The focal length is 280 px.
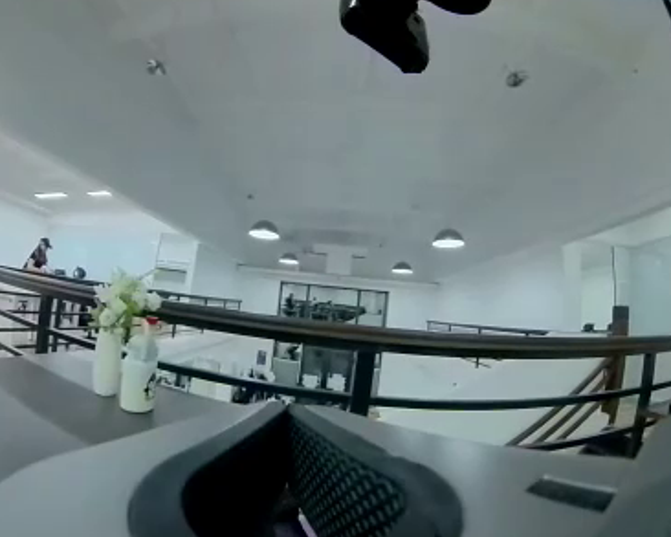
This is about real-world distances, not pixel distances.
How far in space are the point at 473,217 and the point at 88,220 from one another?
336.91 inches

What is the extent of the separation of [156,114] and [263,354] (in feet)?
22.335

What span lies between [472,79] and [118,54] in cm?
372.3

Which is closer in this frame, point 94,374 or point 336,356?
point 94,374

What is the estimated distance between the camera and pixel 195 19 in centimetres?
180.6

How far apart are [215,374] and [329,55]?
9.661 feet

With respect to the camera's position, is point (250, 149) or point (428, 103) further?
point (250, 149)

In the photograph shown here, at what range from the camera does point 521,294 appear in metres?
4.349

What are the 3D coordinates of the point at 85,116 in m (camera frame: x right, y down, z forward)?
(-2.471, -1.573, 1.879)

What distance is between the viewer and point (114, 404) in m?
0.509

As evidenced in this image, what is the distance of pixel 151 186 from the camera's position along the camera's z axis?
3154 millimetres

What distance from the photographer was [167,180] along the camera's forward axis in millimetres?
3389

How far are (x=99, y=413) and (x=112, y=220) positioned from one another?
21.962 feet

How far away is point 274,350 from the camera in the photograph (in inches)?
309.58

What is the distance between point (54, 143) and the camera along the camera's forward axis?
168.4 centimetres

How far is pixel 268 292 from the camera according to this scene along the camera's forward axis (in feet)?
23.666

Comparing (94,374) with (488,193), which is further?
(488,193)

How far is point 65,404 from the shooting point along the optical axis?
41.8 centimetres

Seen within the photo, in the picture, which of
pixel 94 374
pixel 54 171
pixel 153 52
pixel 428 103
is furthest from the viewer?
pixel 54 171

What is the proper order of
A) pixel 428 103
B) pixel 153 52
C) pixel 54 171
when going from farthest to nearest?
pixel 54 171
pixel 428 103
pixel 153 52

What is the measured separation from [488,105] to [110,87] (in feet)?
13.715

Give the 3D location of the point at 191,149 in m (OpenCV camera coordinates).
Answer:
(-2.079, -1.783, 3.519)

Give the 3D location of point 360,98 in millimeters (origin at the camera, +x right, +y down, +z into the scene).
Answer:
(335, -1956, 2908)
